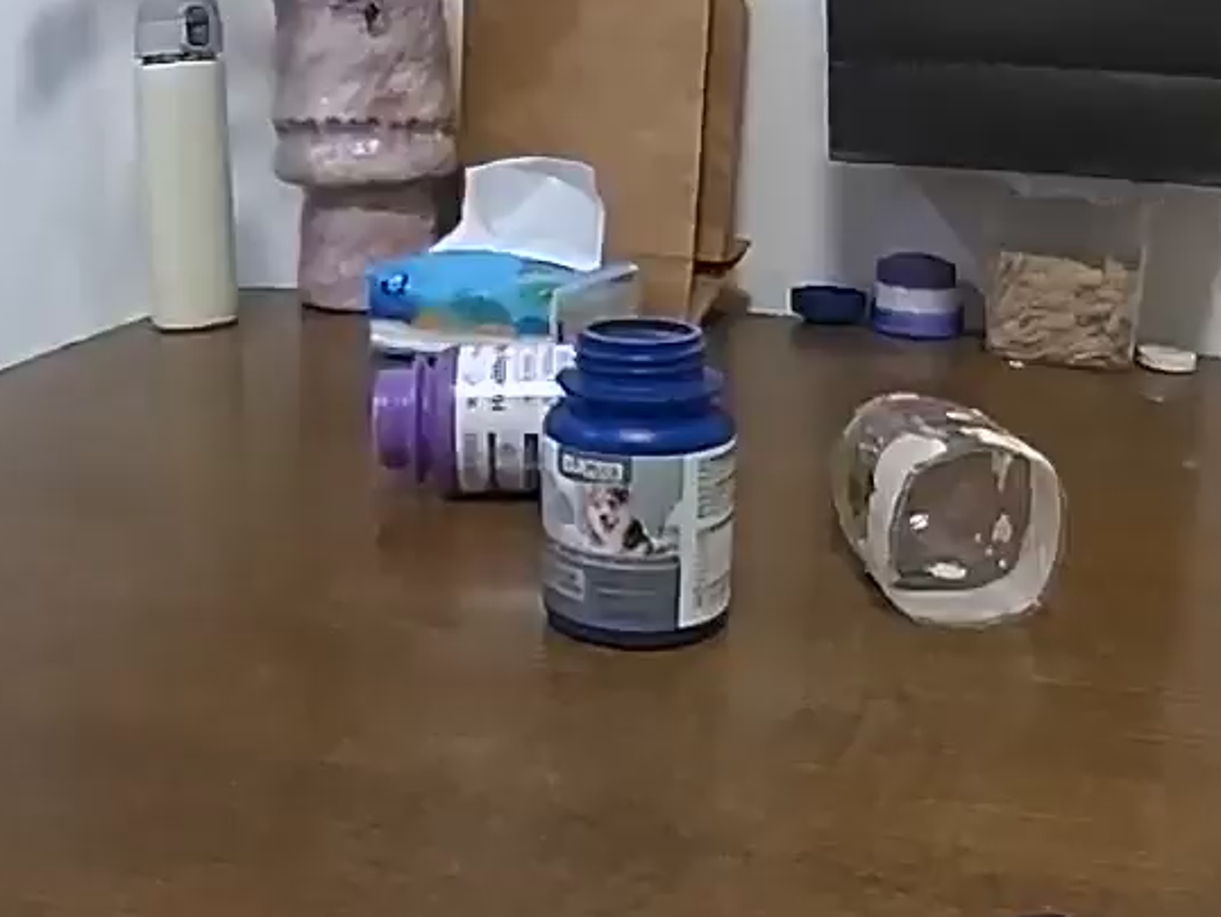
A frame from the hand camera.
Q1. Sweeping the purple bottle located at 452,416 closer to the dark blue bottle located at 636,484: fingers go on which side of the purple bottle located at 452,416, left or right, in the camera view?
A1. left

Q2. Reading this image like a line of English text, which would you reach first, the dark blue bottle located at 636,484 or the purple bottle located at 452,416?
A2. the purple bottle

